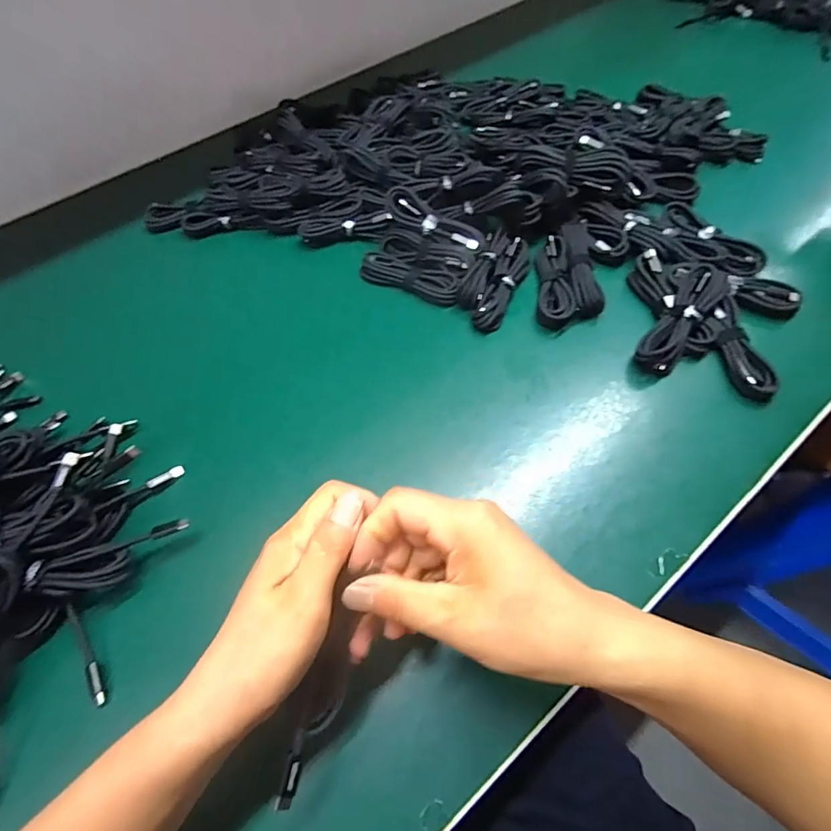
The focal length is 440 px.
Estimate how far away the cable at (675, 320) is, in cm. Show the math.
Endpoints: (712, 266), (634, 365)
Real span ≈ 11.1 cm
Span in pixels = sqrt((712 - 634)^2 + (365 - 266)^2) = 126 px
Distance from the camera = focal length * real span / span in pixels = 440 * 11.1 / 126 = 38.8 cm
